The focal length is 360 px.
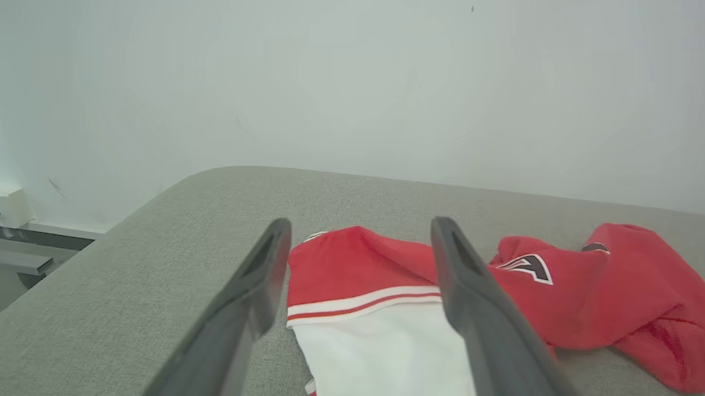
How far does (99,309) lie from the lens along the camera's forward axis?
0.27 m

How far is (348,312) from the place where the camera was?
249mm

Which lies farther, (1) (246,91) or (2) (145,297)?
(1) (246,91)

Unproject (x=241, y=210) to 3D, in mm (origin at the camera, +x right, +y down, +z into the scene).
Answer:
(-130, 15, 417)

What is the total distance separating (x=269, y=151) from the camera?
722 mm

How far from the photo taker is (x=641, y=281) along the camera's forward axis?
27.0 cm

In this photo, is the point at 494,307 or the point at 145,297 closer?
the point at 494,307

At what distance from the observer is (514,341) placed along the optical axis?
6.7 cm

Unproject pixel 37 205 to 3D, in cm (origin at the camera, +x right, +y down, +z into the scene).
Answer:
(-77.6, 1.8, 85.3)

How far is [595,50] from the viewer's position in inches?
23.07

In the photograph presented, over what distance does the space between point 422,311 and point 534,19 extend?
1.840ft

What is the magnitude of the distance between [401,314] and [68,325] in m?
0.25

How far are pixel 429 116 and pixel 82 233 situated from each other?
847 millimetres

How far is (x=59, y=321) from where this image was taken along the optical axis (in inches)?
10.32

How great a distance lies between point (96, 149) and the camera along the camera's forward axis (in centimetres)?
77.1

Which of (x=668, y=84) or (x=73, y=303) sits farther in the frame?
(x=668, y=84)

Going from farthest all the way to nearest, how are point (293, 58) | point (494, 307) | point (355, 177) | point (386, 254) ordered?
point (293, 58), point (355, 177), point (386, 254), point (494, 307)

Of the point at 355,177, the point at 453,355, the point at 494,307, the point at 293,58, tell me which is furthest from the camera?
the point at 293,58

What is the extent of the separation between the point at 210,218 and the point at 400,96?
41.1 centimetres

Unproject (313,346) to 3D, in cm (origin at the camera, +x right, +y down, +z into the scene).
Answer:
(-2.6, 9.9, 23.2)

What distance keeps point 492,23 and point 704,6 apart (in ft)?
1.10

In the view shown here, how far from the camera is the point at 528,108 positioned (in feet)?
2.08

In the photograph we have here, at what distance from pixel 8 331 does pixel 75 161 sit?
67.2 cm
